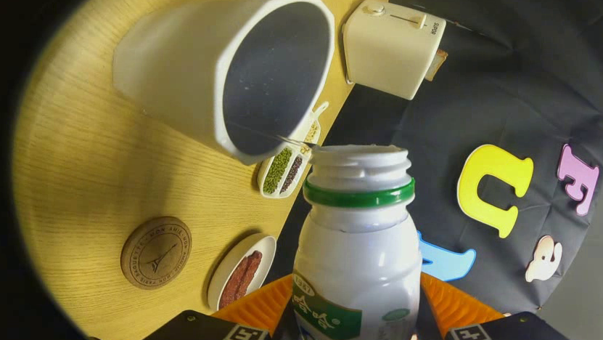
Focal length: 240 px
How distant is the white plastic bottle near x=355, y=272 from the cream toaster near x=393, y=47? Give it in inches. About 15.7 inches apart.
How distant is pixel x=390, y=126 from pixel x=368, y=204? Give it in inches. About 28.1 inches apart.
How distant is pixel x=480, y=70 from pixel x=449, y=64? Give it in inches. About 5.9 inches apart.
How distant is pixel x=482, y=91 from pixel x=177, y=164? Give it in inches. About 38.8 inches apart.
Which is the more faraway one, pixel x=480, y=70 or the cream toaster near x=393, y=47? Pixel x=480, y=70, it's more distant.
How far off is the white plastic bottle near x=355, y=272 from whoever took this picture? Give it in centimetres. 7.7 centimetres from the camera.
